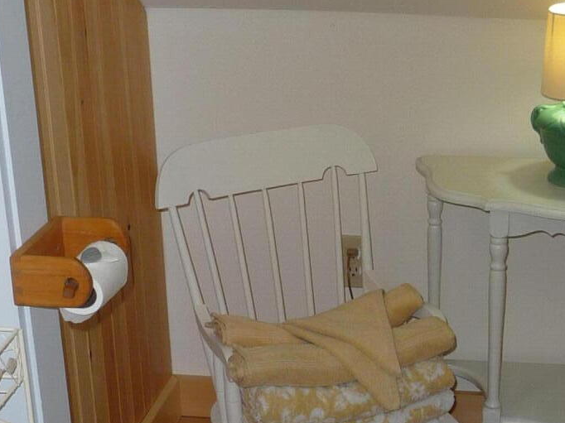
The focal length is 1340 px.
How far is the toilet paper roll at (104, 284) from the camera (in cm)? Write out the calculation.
Opposite edges: (107, 239), (78, 324)
Actual size ≈ 11.7 cm
Size in pixels = √((107 - 78)² + (324 - 239)²) = 90 px
Distance = focal length × actual size / size in pixels = 1340 × 11.7 / 90 = 174.2 cm
